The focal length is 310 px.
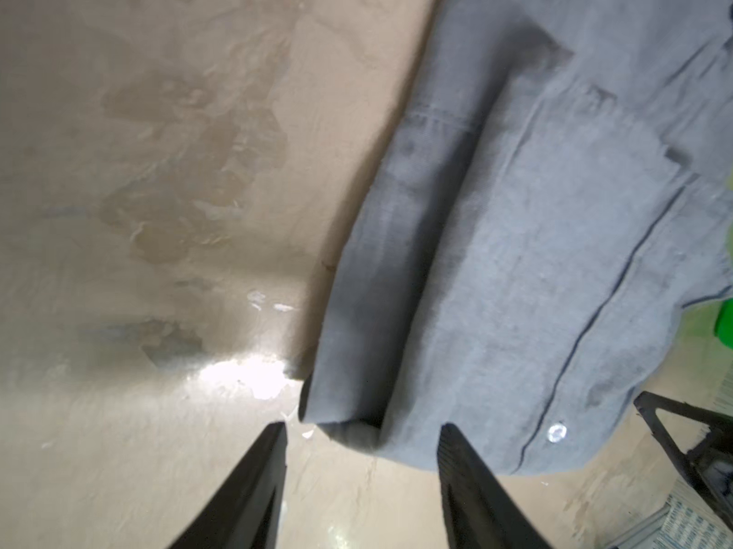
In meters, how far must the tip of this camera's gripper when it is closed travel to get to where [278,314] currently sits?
0.051

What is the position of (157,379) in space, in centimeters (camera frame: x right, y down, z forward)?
(-7.1, 3.3, 10.4)

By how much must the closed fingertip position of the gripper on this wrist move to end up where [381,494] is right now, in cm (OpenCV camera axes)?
(1.1, 6.8, 8.1)

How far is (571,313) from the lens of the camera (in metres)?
0.146

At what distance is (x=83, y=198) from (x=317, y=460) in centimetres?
13.2

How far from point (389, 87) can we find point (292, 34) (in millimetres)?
37

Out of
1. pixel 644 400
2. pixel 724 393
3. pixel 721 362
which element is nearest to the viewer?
pixel 644 400

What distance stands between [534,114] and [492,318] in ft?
0.234

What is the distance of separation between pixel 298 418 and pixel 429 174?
0.351 feet

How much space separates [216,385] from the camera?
114mm

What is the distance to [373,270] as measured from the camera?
120 mm

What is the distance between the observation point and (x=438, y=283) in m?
0.111

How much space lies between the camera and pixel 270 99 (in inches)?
3.80

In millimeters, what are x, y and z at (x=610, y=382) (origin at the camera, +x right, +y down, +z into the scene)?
(143, 59, 185)

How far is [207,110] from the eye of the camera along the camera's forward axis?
0.090 metres

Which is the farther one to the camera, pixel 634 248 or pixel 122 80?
pixel 634 248

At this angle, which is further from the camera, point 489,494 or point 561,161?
point 561,161

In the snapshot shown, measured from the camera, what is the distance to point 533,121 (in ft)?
0.339

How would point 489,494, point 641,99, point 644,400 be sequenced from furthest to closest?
point 644,400 > point 641,99 > point 489,494

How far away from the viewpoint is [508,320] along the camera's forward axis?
0.432 feet

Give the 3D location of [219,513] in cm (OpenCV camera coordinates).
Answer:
(-3.0, 4.5, 6.3)

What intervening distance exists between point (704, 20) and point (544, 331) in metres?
0.142

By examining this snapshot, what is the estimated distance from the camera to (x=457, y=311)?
0.379 feet

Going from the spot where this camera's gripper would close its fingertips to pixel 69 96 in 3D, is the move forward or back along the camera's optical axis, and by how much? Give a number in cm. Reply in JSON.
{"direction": "back", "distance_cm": 2.0}

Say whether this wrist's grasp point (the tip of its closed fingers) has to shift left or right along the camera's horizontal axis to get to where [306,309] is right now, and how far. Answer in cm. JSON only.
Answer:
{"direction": "left", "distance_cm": 2.2}

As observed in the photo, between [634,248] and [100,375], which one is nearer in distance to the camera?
[100,375]

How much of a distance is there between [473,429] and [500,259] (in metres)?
0.081
